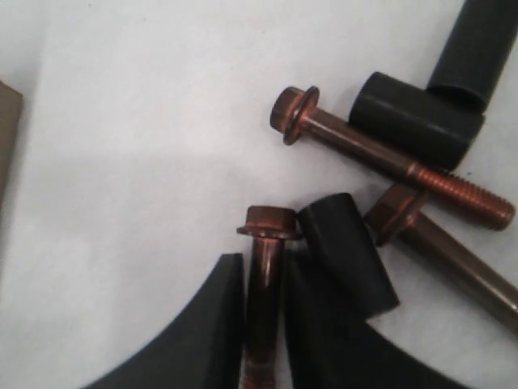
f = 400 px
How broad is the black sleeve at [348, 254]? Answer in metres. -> My estimate is 0.014 m.
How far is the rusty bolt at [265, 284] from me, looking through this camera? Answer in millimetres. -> 108 mm or so.
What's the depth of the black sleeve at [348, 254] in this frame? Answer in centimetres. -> Around 10.1 cm.
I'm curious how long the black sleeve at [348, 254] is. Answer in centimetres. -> Roughly 3.1 cm.
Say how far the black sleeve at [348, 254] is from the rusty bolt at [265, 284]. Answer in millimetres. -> About 24 mm apart.
